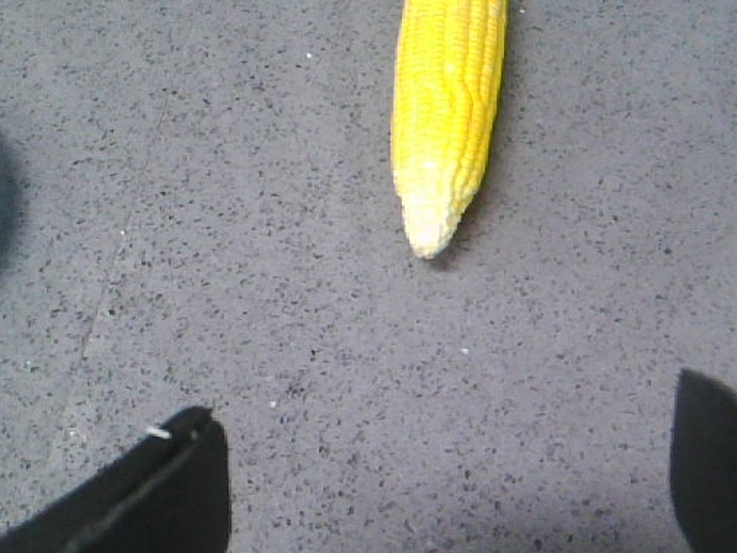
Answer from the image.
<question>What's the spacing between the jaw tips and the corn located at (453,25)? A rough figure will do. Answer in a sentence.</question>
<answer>It's 0.25 metres.</answer>
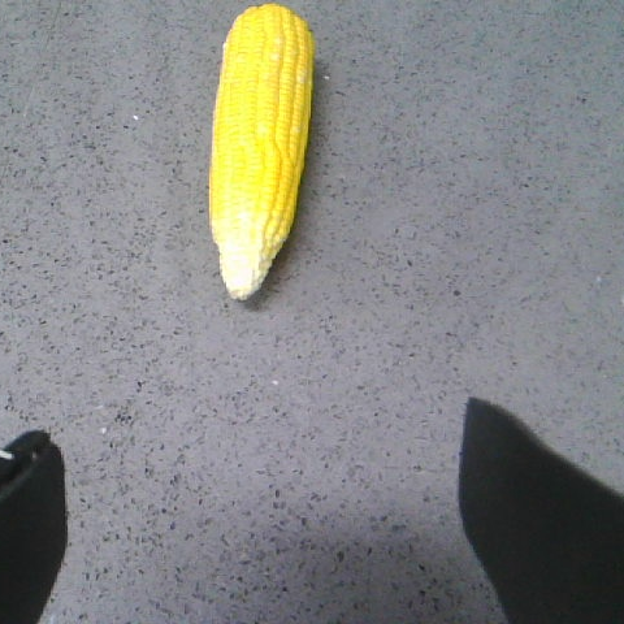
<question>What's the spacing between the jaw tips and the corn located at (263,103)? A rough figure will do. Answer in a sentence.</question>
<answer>It's 0.24 metres.</answer>
